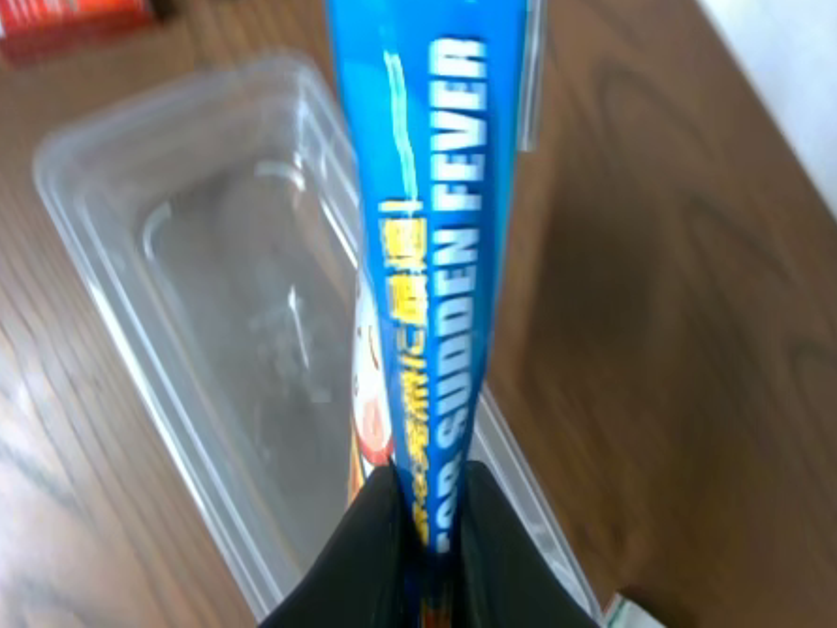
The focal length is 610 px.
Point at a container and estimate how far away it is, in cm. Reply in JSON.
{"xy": [198, 183], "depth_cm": 36.4}
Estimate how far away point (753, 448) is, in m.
0.42
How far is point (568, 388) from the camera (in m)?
0.40
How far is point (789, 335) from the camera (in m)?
0.44
